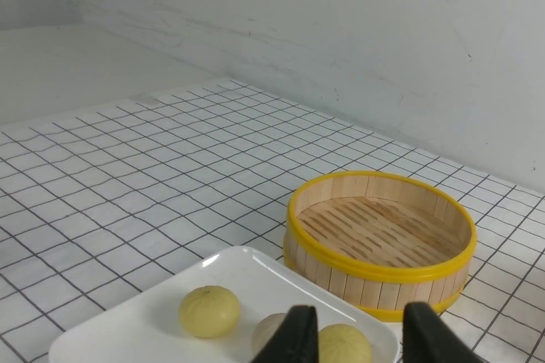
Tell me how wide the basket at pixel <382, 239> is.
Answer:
8.8 inches
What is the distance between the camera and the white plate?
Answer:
17.6 inches
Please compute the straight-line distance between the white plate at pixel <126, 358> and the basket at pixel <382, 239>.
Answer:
12.0 inches
